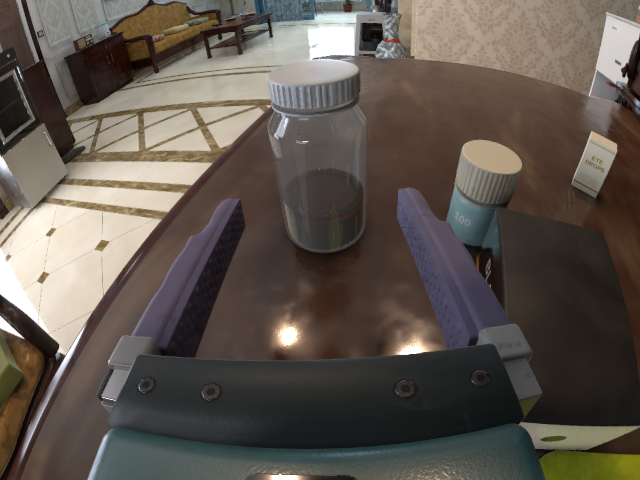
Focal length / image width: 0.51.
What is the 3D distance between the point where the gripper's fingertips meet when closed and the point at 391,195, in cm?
14.7

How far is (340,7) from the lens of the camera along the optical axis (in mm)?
7067

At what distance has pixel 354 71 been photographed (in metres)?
0.17

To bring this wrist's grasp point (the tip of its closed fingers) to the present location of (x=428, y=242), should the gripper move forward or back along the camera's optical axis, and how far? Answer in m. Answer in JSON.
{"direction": "back", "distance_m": 0.051}

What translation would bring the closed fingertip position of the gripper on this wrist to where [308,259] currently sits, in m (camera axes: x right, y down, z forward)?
(-0.009, 0.032, 0.082)

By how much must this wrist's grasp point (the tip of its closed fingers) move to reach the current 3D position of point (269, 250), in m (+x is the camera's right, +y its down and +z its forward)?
(-0.040, 0.025, 0.091)

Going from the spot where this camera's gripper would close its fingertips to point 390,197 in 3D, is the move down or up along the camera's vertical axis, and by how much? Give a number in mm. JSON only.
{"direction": "up", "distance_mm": 22}

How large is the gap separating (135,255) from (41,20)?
191.16 inches

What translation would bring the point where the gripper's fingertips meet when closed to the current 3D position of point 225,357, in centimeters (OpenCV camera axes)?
(-6.1, 9.3, 2.8)

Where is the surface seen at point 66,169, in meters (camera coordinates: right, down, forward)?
(-2.022, -0.562, 2.011)

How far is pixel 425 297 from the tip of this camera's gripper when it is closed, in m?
0.10

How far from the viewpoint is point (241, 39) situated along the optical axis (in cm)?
410.4

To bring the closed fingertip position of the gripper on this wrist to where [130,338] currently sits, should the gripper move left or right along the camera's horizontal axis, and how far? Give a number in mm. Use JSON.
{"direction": "left", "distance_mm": 53}

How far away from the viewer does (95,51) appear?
3.06 meters

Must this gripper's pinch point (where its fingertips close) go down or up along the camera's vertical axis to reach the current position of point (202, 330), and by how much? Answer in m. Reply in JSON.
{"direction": "down", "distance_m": 0.048}

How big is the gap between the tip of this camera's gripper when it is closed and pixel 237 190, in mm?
176

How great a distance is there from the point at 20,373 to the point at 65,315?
0.91 m

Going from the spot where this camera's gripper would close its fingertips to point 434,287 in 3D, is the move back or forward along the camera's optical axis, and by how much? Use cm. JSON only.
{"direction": "back", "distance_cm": 6.1}

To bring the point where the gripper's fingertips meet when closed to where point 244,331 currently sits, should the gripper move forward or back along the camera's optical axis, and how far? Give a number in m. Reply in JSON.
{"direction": "forward", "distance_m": 0.041}

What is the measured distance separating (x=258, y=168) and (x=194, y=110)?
104.27 inches
